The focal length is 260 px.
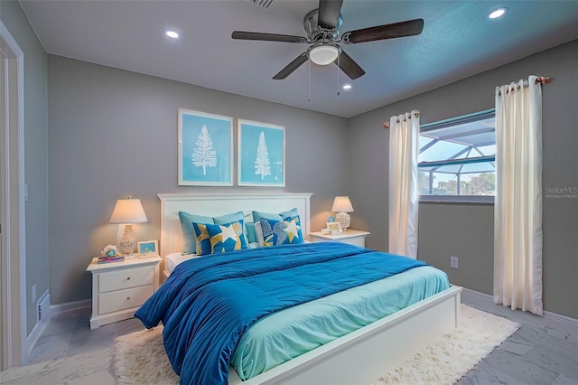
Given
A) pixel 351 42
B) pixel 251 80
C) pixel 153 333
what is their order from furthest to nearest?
pixel 251 80 > pixel 153 333 > pixel 351 42

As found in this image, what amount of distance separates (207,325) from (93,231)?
209 centimetres

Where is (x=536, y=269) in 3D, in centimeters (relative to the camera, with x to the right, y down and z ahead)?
(234, 73, 248)

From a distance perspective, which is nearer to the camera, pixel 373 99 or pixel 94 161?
pixel 94 161

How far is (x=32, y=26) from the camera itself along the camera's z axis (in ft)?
6.95

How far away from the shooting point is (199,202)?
3.17 meters

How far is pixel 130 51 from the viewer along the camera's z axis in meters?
2.49

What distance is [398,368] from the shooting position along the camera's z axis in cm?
174

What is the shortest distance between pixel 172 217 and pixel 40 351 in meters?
1.48

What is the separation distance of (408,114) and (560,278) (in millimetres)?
2375

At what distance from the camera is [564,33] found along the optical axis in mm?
2221

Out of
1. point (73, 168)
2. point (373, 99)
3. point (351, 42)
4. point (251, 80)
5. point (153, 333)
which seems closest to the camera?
point (351, 42)

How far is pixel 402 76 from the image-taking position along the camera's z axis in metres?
3.01

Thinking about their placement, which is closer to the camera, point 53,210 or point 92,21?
point 92,21

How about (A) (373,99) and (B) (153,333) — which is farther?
(A) (373,99)

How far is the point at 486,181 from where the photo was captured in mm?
3000

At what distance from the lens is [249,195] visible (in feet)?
11.5

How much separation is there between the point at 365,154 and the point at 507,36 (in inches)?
91.3

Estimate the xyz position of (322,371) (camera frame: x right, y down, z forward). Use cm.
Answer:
(18, 94, 136)

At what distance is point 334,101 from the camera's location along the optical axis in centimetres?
385

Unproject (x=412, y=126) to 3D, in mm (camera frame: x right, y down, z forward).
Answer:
(1683, -894, 3562)

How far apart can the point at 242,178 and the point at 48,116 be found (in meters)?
2.05

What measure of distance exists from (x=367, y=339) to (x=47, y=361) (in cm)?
222
